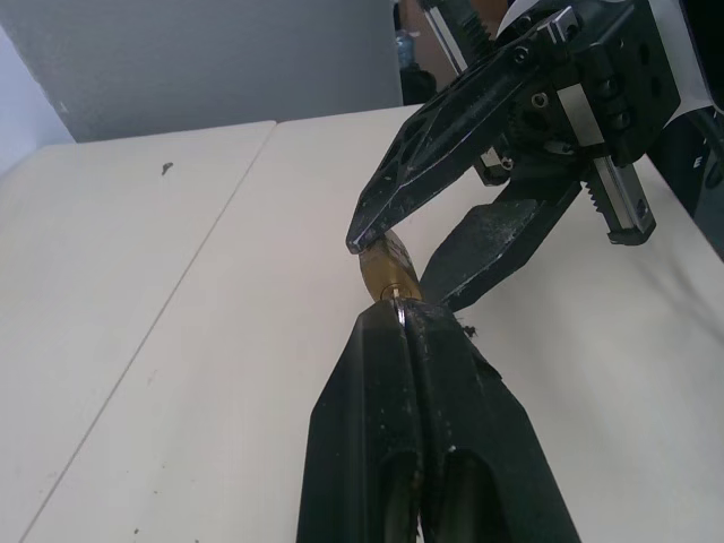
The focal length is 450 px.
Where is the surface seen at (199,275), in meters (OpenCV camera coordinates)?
(-0.133, 0.001, 0.365)

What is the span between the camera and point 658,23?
0.12 m

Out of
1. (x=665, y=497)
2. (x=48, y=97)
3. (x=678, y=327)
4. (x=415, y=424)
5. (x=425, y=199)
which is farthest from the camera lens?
(x=48, y=97)

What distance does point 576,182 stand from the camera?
0.432 feet

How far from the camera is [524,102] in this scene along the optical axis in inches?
4.84

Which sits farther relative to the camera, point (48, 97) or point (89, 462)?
point (48, 97)

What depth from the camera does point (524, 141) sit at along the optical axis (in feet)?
0.45

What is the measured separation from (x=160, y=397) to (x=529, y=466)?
0.27 meters

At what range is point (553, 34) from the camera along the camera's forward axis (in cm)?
11.0

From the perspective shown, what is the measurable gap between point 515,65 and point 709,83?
0.207ft

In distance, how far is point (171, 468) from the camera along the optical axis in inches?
9.53

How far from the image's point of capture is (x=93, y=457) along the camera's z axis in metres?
0.26

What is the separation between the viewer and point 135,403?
280mm

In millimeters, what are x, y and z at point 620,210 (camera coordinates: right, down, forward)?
(79, -19, 135)

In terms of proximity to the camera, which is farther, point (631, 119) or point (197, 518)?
point (197, 518)

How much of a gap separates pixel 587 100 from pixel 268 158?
43.2 cm

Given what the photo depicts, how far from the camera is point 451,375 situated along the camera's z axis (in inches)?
2.62

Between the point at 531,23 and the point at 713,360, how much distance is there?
8.34 inches

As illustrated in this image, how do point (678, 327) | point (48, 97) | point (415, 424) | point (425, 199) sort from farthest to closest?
point (48, 97), point (678, 327), point (425, 199), point (415, 424)

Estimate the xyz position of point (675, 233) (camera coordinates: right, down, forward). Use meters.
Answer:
(0.219, -0.028, 0.306)

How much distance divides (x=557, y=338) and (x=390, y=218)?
7.31 inches

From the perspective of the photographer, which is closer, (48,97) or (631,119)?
(631,119)

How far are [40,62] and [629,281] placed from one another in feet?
2.54
